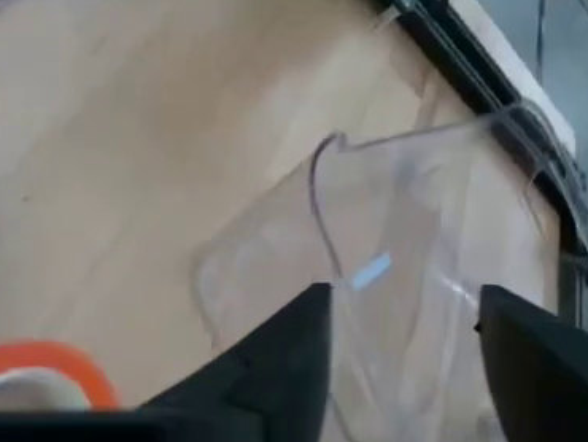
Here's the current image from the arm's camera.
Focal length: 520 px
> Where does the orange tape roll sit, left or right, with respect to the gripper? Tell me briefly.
From the hand's current position, the orange tape roll is to the left.
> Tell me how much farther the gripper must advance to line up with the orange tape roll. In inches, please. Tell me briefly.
The axial distance from the jaws to the orange tape roll is 2.0 in.
